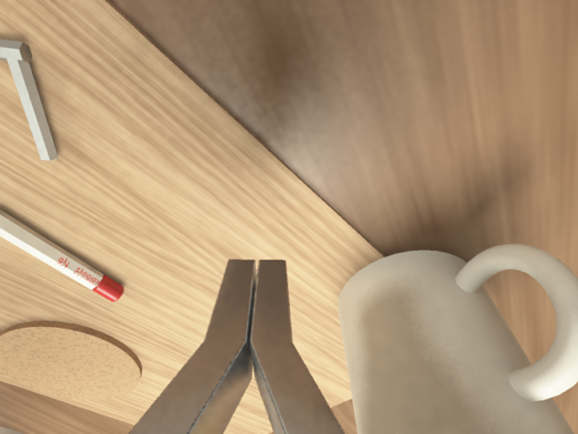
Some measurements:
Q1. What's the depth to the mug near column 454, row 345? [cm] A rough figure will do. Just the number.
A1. 13

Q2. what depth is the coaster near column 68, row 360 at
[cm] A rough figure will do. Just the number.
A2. 21

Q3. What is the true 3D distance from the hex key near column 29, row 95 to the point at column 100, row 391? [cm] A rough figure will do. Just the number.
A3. 21

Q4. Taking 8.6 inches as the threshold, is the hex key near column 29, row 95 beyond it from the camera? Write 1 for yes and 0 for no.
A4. 0

